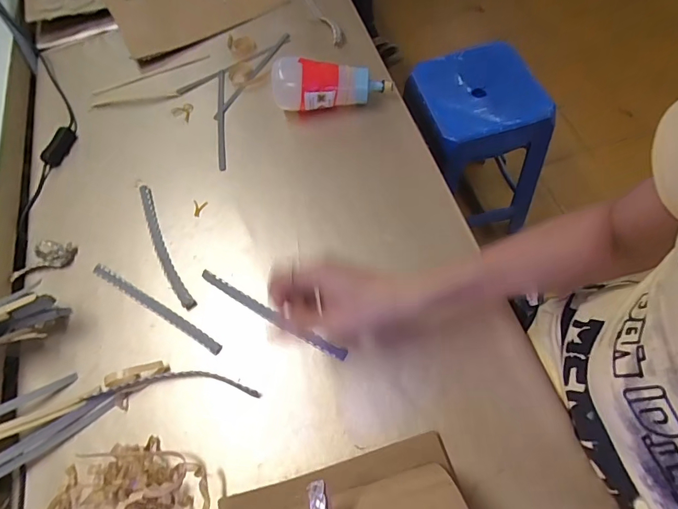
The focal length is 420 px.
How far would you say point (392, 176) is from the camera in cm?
53.4

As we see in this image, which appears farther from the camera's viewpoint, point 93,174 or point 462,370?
point 93,174

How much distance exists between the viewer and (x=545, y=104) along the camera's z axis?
2.833 feet

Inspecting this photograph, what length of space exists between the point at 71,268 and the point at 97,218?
2.88 inches

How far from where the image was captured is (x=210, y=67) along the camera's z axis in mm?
649

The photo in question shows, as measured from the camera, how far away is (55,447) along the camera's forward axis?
418 mm

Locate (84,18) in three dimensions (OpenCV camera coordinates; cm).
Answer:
(-43.0, -39.8, 70.7)

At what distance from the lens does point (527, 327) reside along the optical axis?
45.7cm

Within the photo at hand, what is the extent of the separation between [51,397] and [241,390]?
202mm

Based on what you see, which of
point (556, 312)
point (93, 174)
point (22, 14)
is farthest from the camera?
point (22, 14)

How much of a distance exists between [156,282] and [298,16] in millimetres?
459

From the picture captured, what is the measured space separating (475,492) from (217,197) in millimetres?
431

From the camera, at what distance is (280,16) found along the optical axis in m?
0.64

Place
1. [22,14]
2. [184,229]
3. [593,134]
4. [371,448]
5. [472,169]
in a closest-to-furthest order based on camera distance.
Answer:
[371,448] → [184,229] → [22,14] → [472,169] → [593,134]

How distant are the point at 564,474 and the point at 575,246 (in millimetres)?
199

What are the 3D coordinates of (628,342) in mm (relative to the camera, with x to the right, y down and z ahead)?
(165, 50, 239)

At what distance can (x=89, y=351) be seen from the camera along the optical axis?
465 millimetres

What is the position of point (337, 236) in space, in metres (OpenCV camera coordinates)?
(-0.002, -0.021, 0.495)

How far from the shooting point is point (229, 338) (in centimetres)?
45.3

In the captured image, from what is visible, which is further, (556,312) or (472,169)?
(472,169)

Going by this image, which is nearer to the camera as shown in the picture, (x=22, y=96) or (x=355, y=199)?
(x=355, y=199)

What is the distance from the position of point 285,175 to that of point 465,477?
38.9cm

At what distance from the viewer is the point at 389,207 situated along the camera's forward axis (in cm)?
51.6
